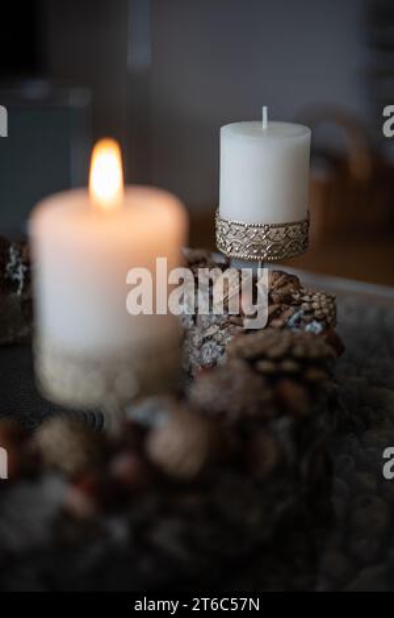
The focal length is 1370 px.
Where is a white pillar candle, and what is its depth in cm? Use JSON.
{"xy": [99, 280], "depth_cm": 58.1}
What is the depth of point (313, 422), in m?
0.648
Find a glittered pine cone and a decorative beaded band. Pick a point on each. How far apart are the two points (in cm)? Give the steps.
Glittered pine cone: pixel (285, 354), depth ≈ 65.6 cm
Decorative beaded band: pixel (104, 374), depth ≈ 60.0 cm
Offset across the image ≈ 8.3 cm
Depth offset = 65.6 - 60.0 = 5.6 cm
Straight-line distance = √(offset across the image² + depth offset²) = √(8.3² + 5.6²) = 10.0 cm
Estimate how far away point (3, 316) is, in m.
0.884
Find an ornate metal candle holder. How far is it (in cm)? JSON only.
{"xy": [262, 239], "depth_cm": 80.8}
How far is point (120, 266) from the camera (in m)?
0.579
